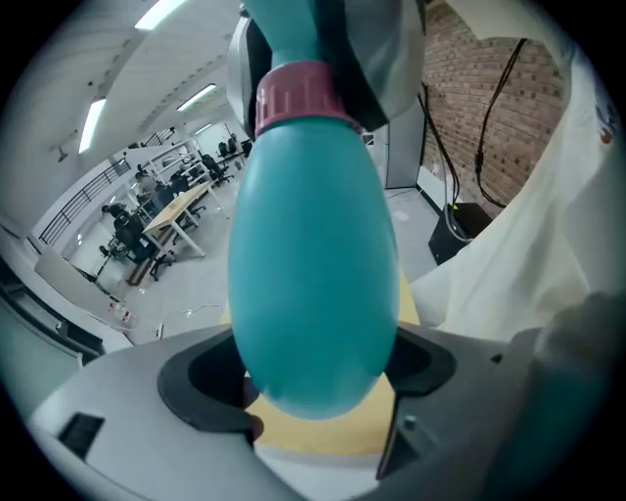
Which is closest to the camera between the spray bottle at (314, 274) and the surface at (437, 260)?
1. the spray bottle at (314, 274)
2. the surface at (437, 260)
1
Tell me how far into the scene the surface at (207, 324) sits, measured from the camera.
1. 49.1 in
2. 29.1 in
1
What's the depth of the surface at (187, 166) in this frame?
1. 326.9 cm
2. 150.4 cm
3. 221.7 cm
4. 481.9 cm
1
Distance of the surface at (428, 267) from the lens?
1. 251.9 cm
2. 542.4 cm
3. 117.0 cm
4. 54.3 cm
3
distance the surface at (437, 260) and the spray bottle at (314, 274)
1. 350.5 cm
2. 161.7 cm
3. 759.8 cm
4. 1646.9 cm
2
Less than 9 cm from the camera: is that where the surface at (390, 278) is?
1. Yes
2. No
1
